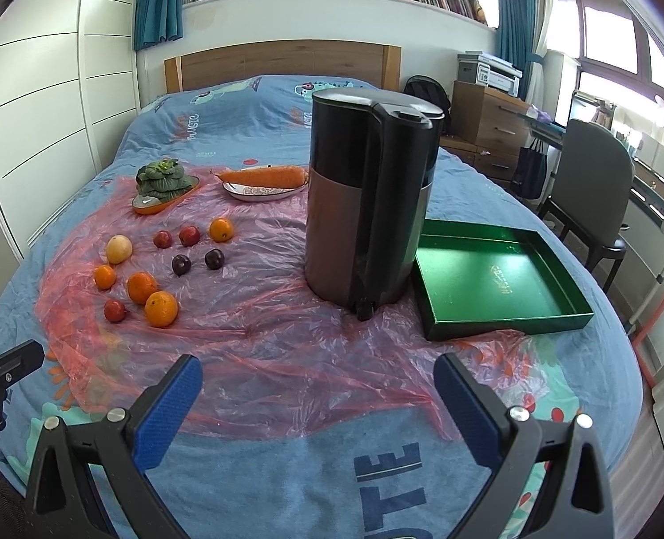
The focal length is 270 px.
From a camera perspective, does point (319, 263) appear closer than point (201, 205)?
Yes

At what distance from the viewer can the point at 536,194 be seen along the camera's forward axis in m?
1.423

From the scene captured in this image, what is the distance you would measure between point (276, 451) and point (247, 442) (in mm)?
27

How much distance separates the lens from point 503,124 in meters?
1.379

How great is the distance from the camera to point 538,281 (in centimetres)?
37.0

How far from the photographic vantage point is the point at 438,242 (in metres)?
0.437

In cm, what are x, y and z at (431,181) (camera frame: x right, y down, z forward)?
(10.4, -9.1, 26.1)

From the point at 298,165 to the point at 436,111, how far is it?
20.54 inches

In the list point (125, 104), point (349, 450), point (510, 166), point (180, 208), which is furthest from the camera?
point (510, 166)

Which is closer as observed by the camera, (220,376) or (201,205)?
(220,376)

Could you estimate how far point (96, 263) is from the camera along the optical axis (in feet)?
1.139

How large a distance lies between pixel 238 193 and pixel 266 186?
6.3 cm

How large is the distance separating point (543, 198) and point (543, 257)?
168.5cm

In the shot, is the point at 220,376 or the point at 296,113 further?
the point at 296,113

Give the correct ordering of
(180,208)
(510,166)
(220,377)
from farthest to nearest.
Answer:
(510,166) → (180,208) → (220,377)

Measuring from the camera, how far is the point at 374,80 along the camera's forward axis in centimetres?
147.4

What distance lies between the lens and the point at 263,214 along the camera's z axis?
1.468 ft

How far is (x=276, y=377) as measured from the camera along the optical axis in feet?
0.800

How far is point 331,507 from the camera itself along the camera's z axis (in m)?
0.160

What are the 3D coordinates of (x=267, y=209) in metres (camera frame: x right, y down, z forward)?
(-0.114, -0.107, 0.466)

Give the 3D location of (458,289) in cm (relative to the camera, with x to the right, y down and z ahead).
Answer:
(17.8, 2.7, 35.5)

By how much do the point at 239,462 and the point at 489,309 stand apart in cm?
34.5

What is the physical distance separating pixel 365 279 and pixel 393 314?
3.91 inches
